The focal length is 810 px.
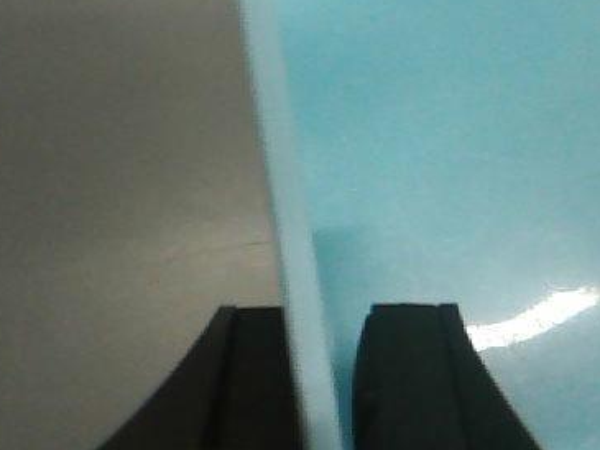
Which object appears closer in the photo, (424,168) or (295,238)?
(295,238)

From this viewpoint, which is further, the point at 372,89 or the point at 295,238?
the point at 372,89

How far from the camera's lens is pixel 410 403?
8.5 centimetres

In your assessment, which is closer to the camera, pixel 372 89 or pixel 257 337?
pixel 257 337

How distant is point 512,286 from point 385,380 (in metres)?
0.09

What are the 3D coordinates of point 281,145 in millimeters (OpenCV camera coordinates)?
(-3, -15, 155)

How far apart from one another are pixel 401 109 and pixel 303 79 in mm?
22

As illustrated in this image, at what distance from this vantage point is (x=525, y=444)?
0.08m

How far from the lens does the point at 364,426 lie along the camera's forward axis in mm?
85

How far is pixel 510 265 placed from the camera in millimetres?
168

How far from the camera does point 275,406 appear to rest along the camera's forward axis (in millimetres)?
87

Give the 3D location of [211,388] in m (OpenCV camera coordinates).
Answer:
(-0.009, 0.017, 0.089)

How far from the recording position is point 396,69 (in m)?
0.17

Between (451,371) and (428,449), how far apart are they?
14 millimetres

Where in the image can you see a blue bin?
(558, 64)

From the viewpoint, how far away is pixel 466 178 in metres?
0.17

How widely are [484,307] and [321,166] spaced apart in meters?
0.04

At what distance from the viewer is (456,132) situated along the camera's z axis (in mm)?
171
